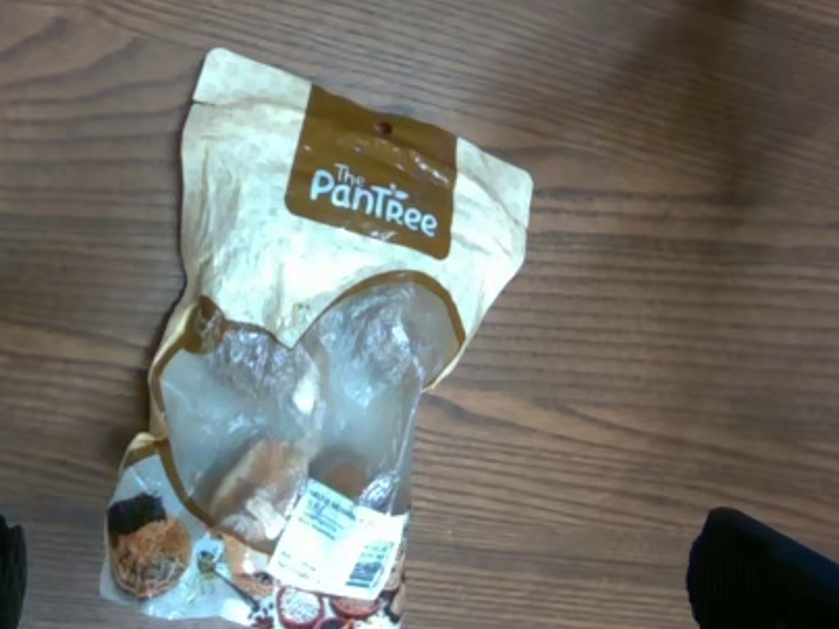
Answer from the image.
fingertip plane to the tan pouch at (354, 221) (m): 0.178
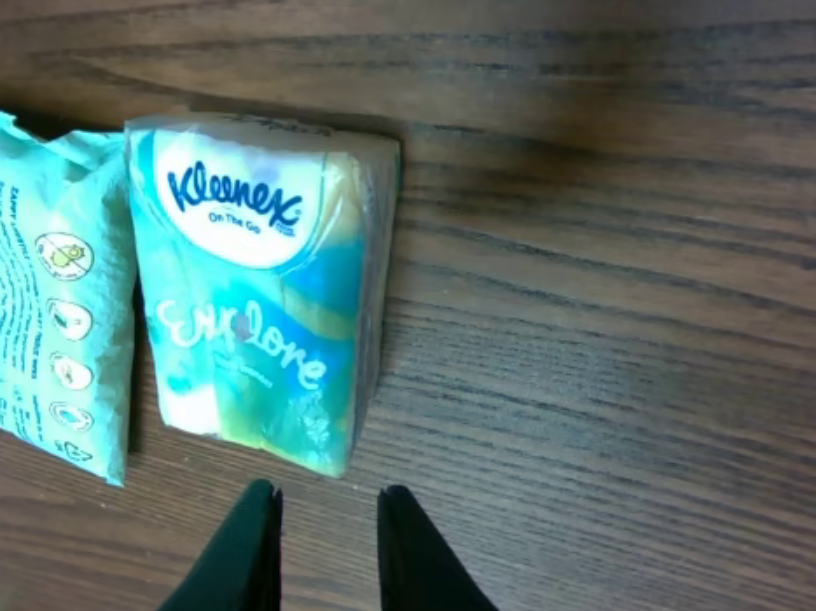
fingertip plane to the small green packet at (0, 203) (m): 0.048
